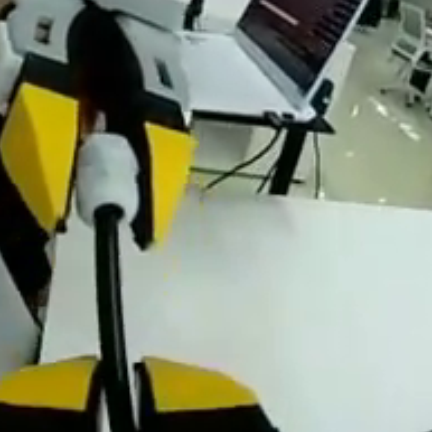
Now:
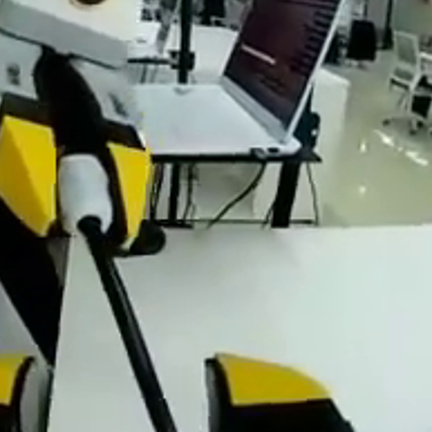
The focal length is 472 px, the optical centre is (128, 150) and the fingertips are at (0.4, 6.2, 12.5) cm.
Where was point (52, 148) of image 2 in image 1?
[74, 123]
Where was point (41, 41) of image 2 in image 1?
out of view
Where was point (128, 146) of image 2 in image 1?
[169, 127]
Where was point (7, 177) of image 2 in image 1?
[17, 155]
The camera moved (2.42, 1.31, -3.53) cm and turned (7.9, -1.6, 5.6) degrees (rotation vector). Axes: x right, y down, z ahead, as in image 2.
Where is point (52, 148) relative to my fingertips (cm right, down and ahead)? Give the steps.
Same point in image 1: (74, 123)
Lens distortion: small
Corrected for the turn = (74, 123) rotated by (-7.9, 1.6, -5.6) degrees = (88, 193)
Disparity in y = 193 - 148 = 45 px
Pixels from centre = 193 - 150 = 43 px
Depth = (focal length * move down - pixels from centre * move ahead) / disparity = (472 * 1.31 - 43 * (-3.53)) / 45 = (618.32 - (-151.79)) / 45 = 770.11 / 45 = 17.1 cm
Right of the camera = (x - centre x) * depth / focal length = (52 - 128) * 17.1 / 472 = -2.8 cm
Down from the camera = (y - centre y) * depth / focal length = (148 - 150) * 17.1 / 472 = -0.1 cm
From the fingertips = (right, down, depth) - fingertips = (-2.8, -0.1, 17.1) - (0.4, 6.2, 12.5) = (-3.2, -6.3, 4.6) cm
Between the fingers? no
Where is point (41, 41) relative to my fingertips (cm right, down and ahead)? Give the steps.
Same point in image 1: out of view, so can't triangulate
Depth by eye: about 24.9 cm
Right of the camera: about -4.7 cm
Down from the camera: about -6.0 cm
From the fingertips = (right, down, depth) - fingertips = (-4.7, -6.0, 24.9) - (0.4, 6.2, 12.5) = (-5.1, -12.2, 12.4) cm
Between the fingers? no
